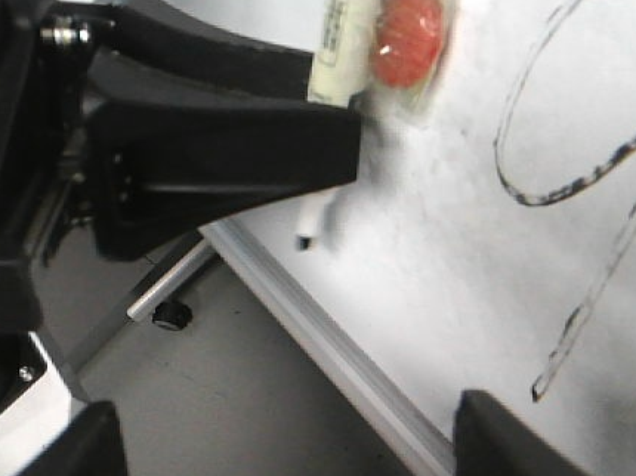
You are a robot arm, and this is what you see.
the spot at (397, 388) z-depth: 255 mm
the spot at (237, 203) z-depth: 202 mm
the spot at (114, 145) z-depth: 179 mm
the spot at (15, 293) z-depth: 155 mm
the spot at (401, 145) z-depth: 225 mm
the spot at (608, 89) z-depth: 170 mm
